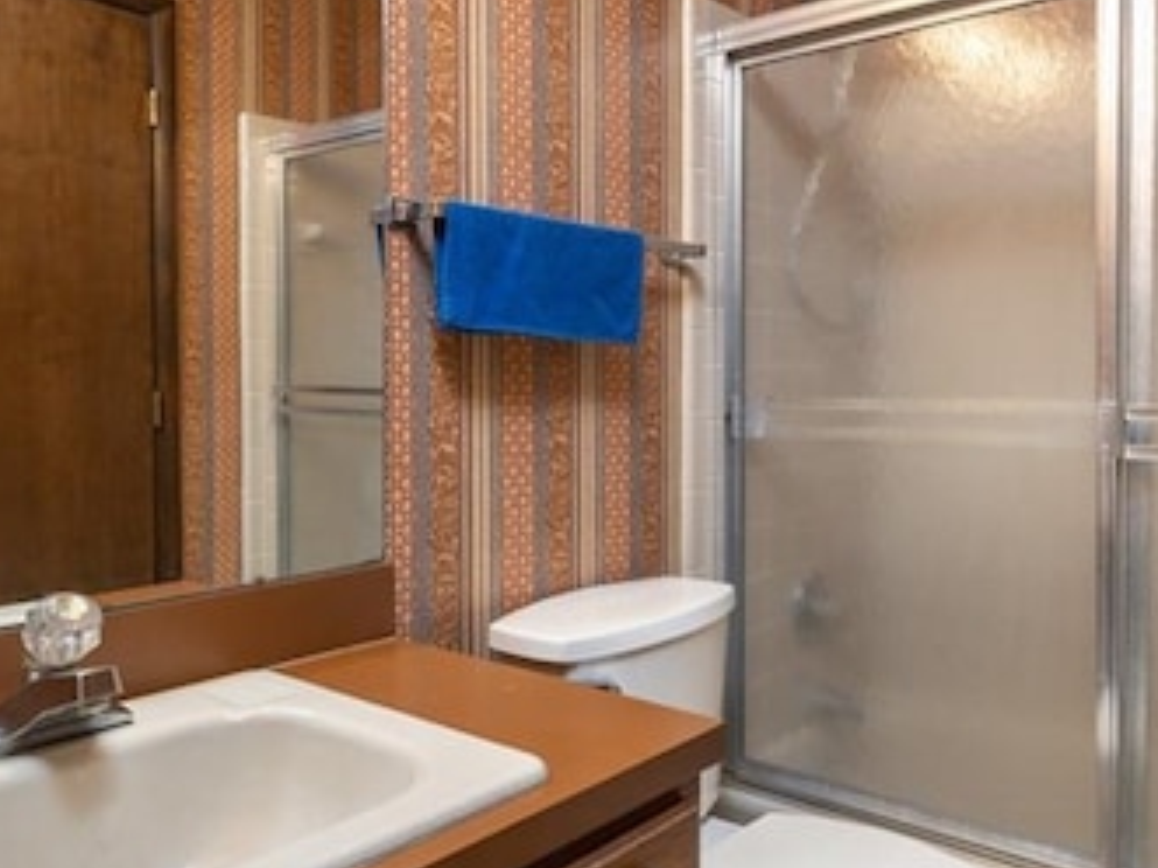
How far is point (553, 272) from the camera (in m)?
1.410
